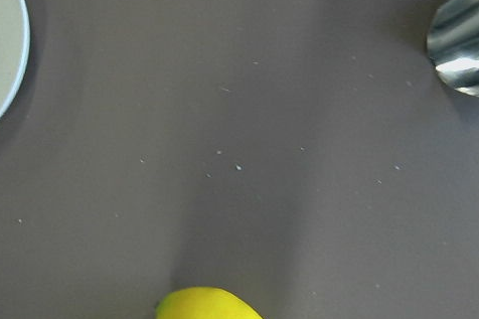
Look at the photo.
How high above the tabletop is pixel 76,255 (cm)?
Its height is 0.0 cm.
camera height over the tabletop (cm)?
It's 36.5 cm up.
